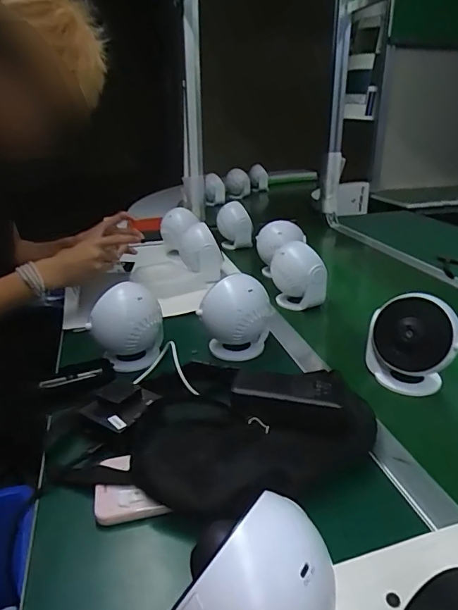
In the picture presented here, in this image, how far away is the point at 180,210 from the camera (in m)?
1.099

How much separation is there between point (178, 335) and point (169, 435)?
351 millimetres

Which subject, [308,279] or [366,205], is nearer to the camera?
[308,279]

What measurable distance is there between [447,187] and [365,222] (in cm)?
73.8

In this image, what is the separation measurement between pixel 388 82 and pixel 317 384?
1792 mm

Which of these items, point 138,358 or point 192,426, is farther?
point 138,358

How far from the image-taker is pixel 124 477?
17.57 inches

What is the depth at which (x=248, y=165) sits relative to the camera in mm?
2055

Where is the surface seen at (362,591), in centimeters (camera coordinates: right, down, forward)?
(10.4, 22.4, 34.8)

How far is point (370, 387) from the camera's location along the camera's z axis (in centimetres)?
62.3

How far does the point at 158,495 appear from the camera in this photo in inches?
16.87

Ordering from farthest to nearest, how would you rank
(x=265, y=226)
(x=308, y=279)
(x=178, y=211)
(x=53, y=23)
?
(x=178, y=211) > (x=265, y=226) > (x=308, y=279) > (x=53, y=23)

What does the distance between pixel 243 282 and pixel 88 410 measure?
0.270 meters

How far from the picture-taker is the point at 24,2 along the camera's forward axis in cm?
66.1

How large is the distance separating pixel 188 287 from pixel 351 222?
2.993 feet

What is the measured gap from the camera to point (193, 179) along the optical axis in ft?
4.201

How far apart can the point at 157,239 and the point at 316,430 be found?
2.870 feet

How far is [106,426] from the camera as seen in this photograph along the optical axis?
500 mm

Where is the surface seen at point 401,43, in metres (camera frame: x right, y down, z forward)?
(0.666, -1.013, 1.723)

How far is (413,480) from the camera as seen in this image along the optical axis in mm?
446

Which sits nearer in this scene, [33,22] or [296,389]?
[296,389]

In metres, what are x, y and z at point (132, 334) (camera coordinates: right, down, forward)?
(-0.136, 0.042, 0.627)

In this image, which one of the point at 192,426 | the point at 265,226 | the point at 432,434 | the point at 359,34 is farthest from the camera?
the point at 359,34
